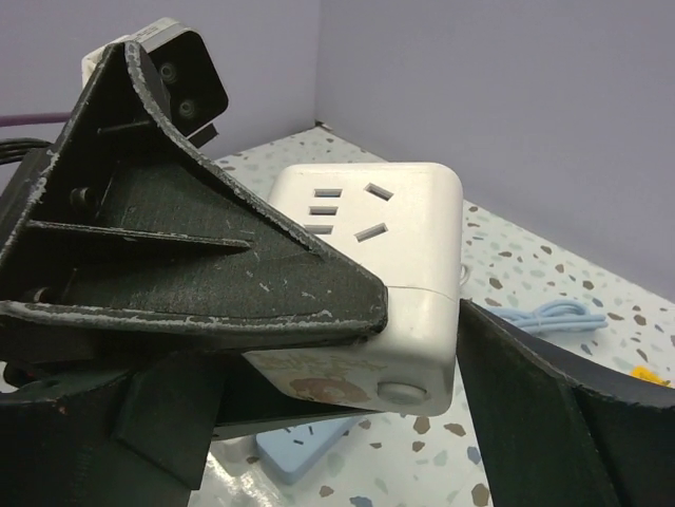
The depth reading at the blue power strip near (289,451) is 32.0 centimeters.
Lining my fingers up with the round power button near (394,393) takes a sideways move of 1.3 centimeters to the right.
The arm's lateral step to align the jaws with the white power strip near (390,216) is 1.3 centimeters to the right.
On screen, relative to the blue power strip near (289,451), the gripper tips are higher.
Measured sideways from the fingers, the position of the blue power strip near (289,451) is 4.2 centimeters to the left.
